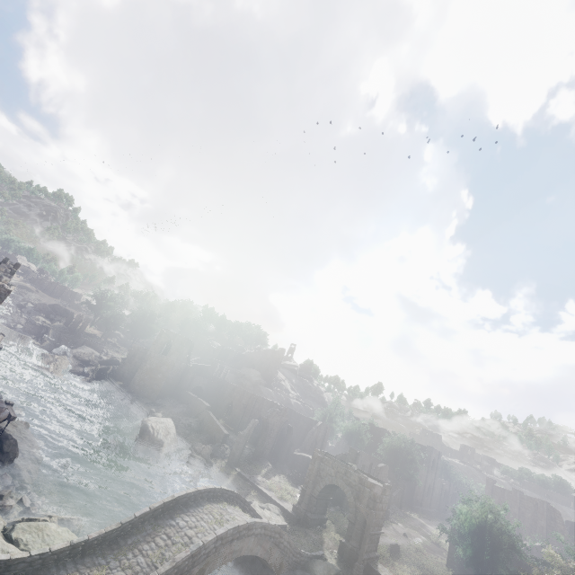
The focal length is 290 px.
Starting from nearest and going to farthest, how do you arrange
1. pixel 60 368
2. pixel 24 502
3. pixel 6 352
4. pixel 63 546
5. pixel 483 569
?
pixel 63 546
pixel 24 502
pixel 483 569
pixel 6 352
pixel 60 368

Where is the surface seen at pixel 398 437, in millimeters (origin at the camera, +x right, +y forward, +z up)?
(24350, 63094, -32828)

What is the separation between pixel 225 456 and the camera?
3656 centimetres

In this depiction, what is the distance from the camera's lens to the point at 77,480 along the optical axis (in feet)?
72.4

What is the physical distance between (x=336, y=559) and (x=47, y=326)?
253 ft

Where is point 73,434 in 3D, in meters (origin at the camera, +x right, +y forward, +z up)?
(-21.85, 29.31, -14.98)

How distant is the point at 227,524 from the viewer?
54.0ft

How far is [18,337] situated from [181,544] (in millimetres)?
52826

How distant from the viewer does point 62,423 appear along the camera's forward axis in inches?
1199

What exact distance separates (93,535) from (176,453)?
2287cm

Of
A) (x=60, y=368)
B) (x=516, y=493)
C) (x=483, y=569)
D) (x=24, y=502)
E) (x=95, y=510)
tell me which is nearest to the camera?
(x=24, y=502)

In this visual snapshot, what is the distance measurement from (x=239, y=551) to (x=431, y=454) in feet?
235

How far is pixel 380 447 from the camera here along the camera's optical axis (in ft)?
198

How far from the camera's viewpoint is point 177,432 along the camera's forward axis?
39.2 metres

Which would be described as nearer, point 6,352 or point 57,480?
point 57,480

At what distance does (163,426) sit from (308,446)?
24288 millimetres

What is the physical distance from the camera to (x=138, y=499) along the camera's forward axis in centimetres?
2403

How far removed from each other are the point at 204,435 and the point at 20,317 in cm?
5990

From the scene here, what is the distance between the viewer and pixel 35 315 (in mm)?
70938

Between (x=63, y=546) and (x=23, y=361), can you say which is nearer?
(x=63, y=546)

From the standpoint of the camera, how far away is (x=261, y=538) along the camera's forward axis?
55.4 ft

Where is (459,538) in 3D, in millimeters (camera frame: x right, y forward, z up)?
(16569, 27688, -24183)

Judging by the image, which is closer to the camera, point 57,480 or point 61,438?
point 57,480
